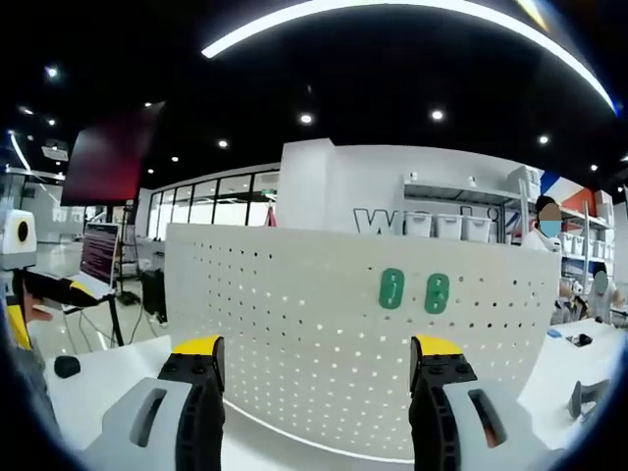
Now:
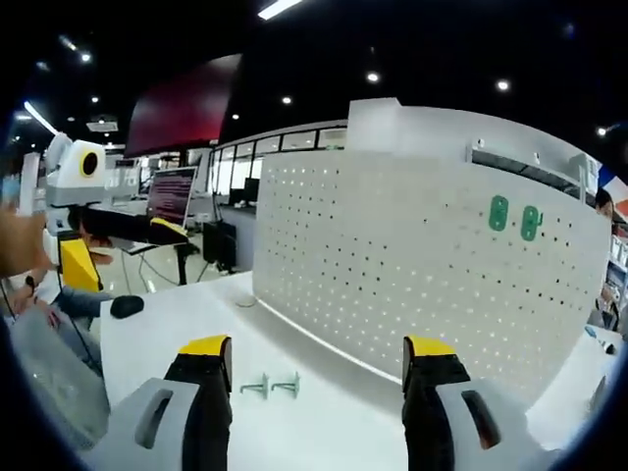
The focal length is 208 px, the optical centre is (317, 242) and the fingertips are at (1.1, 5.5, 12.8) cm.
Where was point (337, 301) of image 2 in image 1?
[262, 376]
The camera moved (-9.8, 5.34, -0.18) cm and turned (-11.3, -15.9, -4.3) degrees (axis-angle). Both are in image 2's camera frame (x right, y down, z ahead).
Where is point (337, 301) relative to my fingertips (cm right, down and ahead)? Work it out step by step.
Match in image 1: (262, 376)
Lens distortion: too large to triangulate
Depth: about 36.3 cm
Right of the camera: about 3.6 cm
Down from the camera: about 10.6 cm
From the fingertips = (right, down, depth) - fingertips = (3.6, 10.6, 36.3) - (1.1, 5.5, 12.8) = (2.5, 5.1, 23.5) cm
Is that point where the fingertips would close? no
